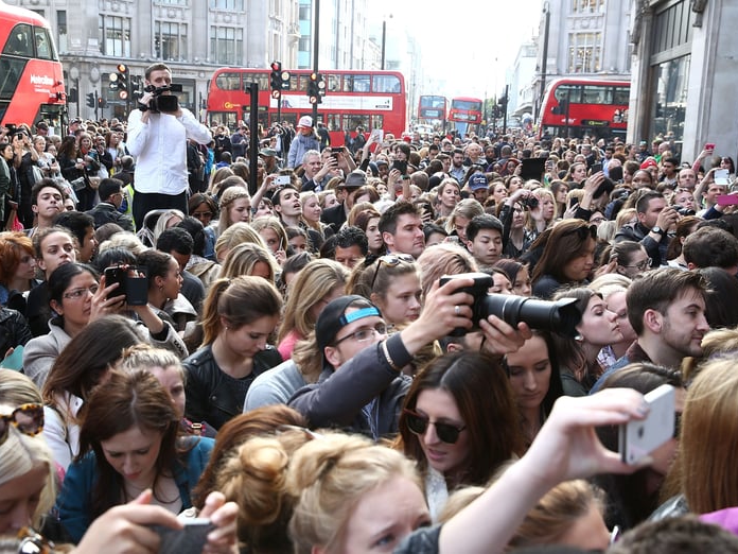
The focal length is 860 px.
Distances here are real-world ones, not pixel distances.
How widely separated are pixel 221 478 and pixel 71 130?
21222 mm

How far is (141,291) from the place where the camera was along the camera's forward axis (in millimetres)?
4862

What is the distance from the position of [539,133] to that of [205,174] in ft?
80.8

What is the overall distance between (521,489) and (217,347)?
3.10 meters

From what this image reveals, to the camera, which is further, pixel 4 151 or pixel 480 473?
pixel 4 151

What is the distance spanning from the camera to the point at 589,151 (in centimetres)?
2237

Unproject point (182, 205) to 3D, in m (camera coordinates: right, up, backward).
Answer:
(-2.05, 0.79, -9.42)

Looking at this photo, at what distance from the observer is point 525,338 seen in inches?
117

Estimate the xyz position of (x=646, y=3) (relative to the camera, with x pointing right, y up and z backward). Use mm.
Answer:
(8085, 7965, -25291)

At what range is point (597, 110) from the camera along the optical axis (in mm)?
38499

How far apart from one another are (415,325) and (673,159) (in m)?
13.4

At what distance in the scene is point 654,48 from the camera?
2539 centimetres

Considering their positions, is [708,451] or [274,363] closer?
[708,451]

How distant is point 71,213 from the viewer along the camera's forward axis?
7344 millimetres

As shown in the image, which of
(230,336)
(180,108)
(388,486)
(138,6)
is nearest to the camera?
(388,486)

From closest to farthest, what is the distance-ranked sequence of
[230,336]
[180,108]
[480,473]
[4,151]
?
[480,473] < [230,336] < [180,108] < [4,151]

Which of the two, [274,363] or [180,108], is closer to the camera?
[274,363]

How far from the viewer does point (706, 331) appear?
4.29 m

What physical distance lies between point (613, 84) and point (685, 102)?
1827 cm

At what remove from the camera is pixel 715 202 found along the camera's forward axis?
932 cm

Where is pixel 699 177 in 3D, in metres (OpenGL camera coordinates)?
(5.14, 1.54, -13.51)

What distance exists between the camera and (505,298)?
9.55 feet

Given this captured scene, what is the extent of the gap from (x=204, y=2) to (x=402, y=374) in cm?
6889
